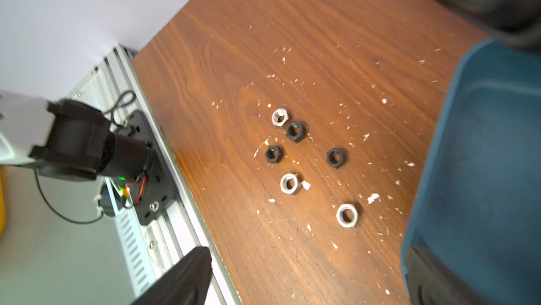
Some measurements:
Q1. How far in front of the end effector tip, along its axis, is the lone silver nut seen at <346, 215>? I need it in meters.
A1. 0.131 meters.

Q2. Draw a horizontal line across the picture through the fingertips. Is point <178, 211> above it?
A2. Yes.

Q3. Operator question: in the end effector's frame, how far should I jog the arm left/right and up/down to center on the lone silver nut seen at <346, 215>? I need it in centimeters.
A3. Right 4.9 centimeters, then down 10.6 centimeters.

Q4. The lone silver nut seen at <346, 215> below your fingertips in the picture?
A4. No.

